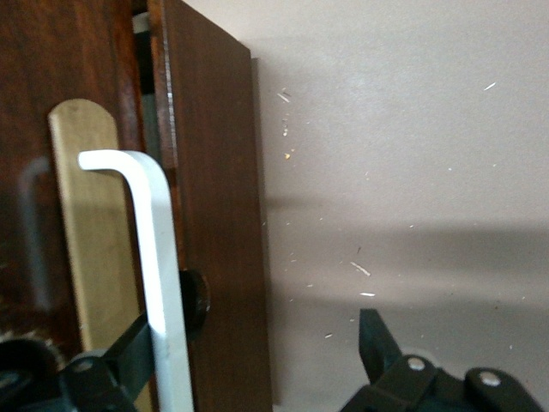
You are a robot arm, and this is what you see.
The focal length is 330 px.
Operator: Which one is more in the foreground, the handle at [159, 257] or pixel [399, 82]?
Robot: the handle at [159, 257]
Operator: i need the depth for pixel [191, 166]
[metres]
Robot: 0.179 m
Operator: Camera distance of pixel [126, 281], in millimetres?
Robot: 149 mm
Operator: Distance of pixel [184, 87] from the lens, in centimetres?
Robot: 17.4 cm
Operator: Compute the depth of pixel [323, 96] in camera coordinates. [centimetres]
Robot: 24.9 cm
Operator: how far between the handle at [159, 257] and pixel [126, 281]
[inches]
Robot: 1.3 in
